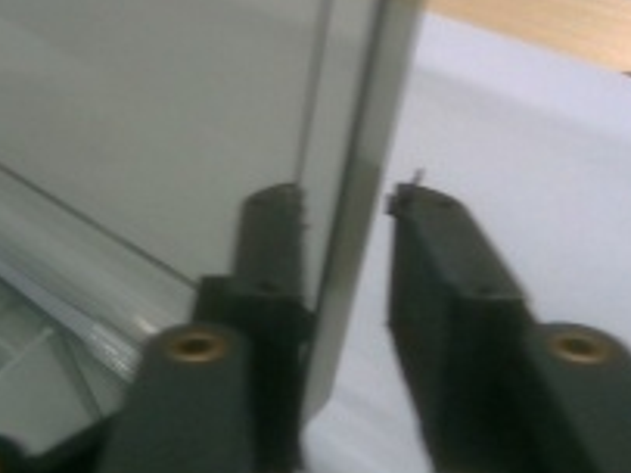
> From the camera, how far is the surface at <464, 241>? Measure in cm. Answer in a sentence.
From the look of it, the surface at <464, 241> is 8.2 cm from the camera.
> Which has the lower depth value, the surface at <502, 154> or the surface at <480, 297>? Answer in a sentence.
Weighing the surface at <502, 154> against the surface at <480, 297> for camera distance, the nearer is the surface at <480, 297>.
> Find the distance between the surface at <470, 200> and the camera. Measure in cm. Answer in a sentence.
The distance between the camera and the surface at <470, 200> comes out to 20.7 cm.
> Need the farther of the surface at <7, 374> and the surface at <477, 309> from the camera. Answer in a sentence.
Of the surface at <7, 374> and the surface at <477, 309>, the more distant from the viewpoint is the surface at <7, 374>.
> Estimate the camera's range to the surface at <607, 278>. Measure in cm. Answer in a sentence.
The estimated depth of the surface at <607, 278> from the camera is 18.6 cm.
